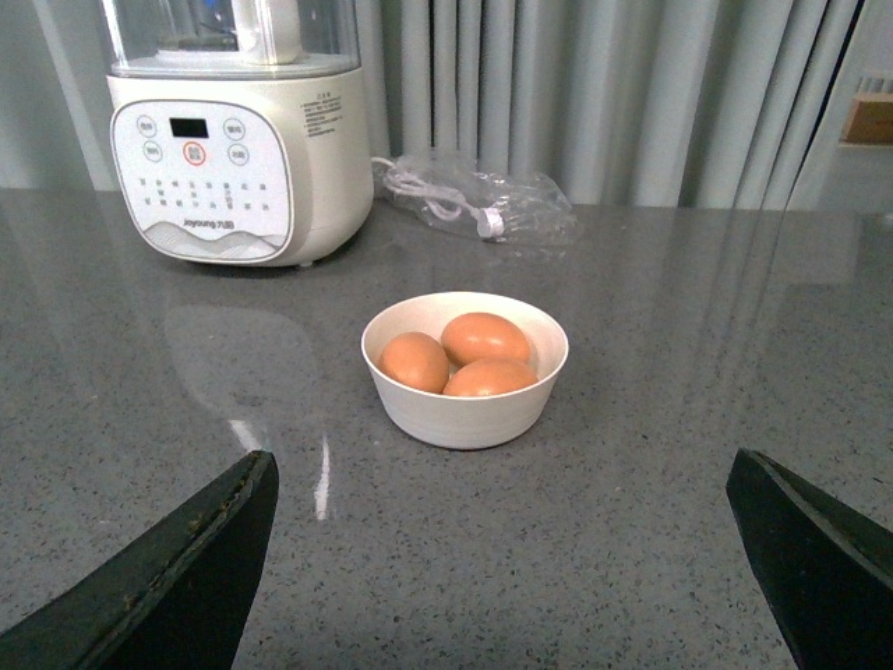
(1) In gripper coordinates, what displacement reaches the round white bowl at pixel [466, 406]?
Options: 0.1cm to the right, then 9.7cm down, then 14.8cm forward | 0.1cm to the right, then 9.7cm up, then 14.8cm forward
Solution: 0.1cm to the right, then 9.7cm down, then 14.8cm forward
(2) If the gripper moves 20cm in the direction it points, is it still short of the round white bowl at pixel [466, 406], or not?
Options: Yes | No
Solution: No
